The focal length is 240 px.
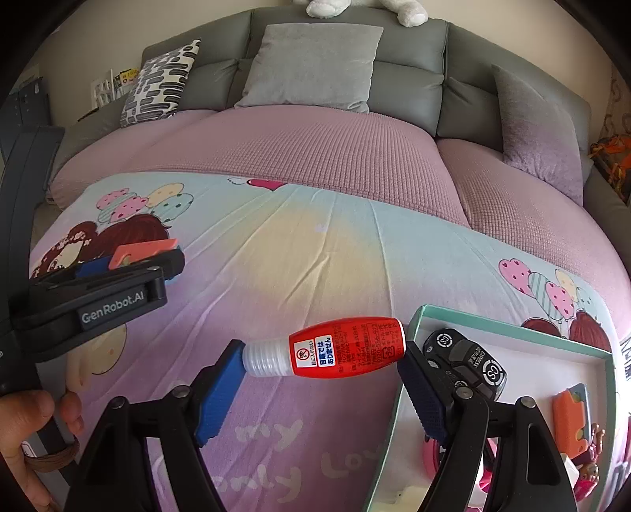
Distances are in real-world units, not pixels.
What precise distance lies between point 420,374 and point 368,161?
1.184 feet

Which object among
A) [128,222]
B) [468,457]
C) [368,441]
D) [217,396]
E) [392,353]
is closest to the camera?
[468,457]

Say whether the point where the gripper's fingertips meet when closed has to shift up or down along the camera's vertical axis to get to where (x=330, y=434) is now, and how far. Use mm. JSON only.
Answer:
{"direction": "down", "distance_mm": 61}

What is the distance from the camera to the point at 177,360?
0.493ft

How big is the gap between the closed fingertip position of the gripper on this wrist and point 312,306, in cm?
5.7

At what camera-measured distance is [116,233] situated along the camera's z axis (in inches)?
8.70

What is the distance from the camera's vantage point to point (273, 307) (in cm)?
18.2

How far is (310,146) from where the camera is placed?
37.7 cm

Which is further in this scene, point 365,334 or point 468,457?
point 365,334

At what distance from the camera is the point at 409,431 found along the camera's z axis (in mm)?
126

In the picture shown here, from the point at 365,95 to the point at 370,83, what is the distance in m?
0.055

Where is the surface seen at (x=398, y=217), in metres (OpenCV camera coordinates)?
(0.089, -0.069, 0.260)

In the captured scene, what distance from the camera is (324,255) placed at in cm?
21.5

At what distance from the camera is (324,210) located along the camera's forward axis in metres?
0.258

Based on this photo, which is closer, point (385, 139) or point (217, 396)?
point (217, 396)

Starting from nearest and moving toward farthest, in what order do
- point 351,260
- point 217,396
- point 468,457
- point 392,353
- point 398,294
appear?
1. point 468,457
2. point 217,396
3. point 392,353
4. point 398,294
5. point 351,260

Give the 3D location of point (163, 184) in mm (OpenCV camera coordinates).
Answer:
(-238, -144, 294)

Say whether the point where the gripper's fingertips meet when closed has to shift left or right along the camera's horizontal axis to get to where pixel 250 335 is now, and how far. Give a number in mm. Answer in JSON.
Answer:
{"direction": "left", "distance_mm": 52}

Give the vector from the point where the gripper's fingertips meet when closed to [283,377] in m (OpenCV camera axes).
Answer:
(-0.025, 0.029, 0.022)

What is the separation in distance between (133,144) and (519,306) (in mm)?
953

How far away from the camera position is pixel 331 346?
10.3 cm

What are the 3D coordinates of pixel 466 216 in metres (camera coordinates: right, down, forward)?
(0.248, -0.105, 0.349)

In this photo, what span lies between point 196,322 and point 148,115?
100.6 cm

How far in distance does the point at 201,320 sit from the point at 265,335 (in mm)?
54

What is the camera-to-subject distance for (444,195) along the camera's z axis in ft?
1.113

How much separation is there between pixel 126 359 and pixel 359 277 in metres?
0.212

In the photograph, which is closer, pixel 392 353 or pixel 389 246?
pixel 392 353
